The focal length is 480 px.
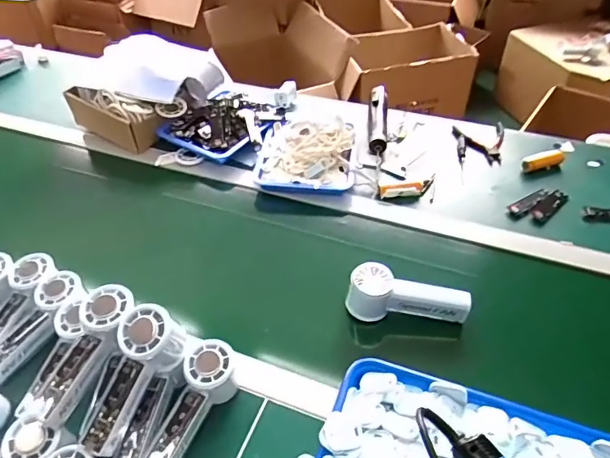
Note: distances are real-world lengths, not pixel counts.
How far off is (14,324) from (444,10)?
2071mm

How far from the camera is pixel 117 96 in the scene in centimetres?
87.7

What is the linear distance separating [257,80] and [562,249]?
228.9cm

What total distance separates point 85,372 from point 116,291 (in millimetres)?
90

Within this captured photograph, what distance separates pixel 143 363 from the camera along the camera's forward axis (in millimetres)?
500

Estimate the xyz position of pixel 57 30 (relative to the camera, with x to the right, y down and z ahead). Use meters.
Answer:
(-1.273, -1.020, 2.467)

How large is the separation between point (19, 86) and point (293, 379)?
40.55 inches

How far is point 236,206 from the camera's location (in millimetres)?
881

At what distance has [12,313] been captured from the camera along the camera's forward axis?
0.621m

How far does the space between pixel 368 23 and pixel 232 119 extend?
150.7 centimetres

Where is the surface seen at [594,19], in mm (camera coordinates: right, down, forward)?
(1120, -810, 1899)

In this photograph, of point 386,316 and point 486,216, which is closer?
point 386,316

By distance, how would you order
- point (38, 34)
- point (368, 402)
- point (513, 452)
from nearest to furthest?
point (513, 452)
point (368, 402)
point (38, 34)

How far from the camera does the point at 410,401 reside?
53.8 cm

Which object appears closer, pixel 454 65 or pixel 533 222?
pixel 533 222

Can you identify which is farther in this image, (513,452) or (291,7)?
(291,7)

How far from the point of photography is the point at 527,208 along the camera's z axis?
76.8cm

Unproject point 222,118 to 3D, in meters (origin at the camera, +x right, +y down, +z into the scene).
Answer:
(-0.154, -0.205, 0.896)

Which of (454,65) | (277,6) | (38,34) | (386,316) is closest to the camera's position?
(386,316)

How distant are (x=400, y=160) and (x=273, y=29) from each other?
1.500m

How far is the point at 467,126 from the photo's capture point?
91.7 centimetres

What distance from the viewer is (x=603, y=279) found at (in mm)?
713

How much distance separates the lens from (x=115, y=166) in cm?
97.1
